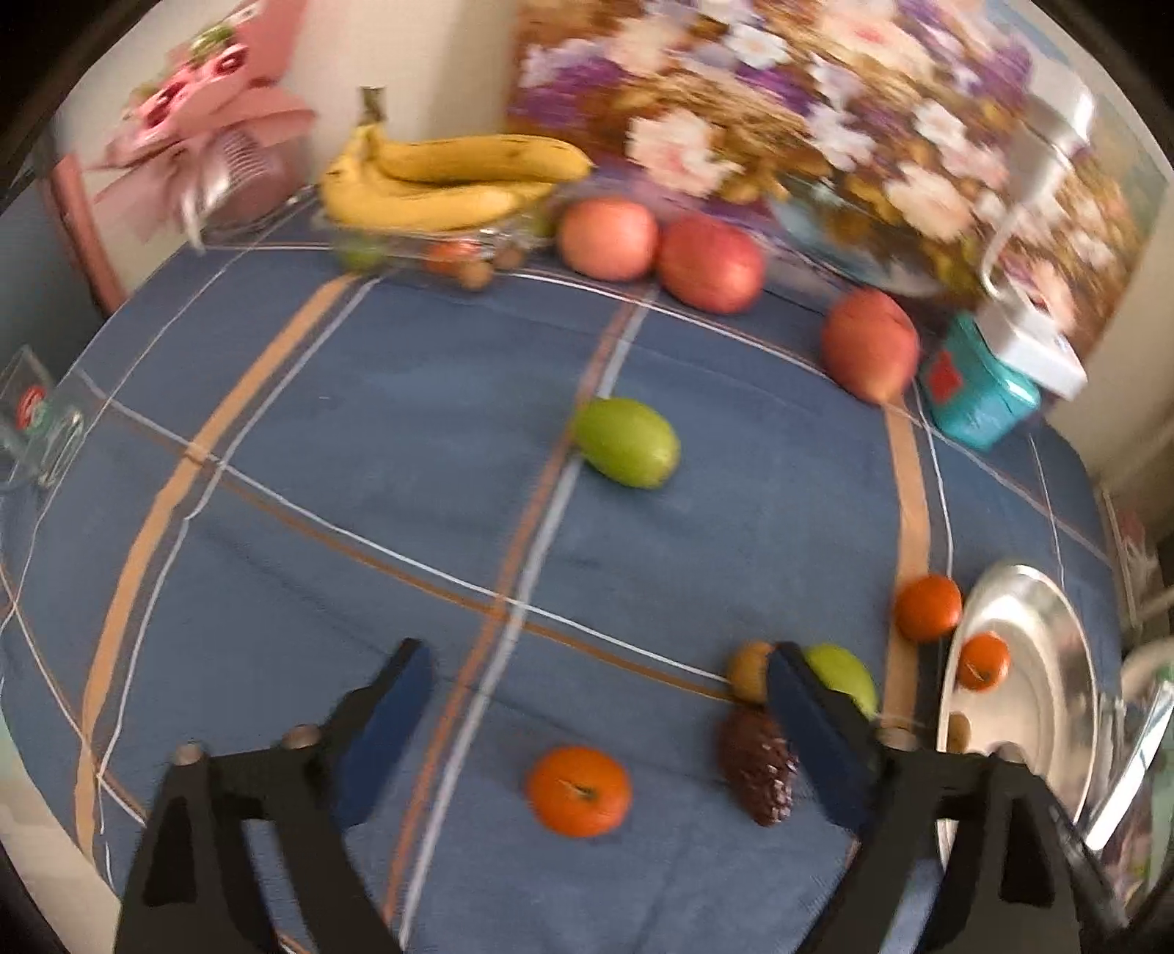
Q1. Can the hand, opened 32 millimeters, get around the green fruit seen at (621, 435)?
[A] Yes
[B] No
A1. B

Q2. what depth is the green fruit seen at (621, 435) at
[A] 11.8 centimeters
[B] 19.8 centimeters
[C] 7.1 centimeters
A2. B

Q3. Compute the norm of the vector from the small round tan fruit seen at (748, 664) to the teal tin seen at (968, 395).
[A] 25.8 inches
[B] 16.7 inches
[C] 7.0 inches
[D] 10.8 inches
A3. D

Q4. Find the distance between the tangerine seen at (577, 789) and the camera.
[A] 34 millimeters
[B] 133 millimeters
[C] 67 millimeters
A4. B

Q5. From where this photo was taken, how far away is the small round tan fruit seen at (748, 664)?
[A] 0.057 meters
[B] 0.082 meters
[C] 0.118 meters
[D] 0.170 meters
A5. D

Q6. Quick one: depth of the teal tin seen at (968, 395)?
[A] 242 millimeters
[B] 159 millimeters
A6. A

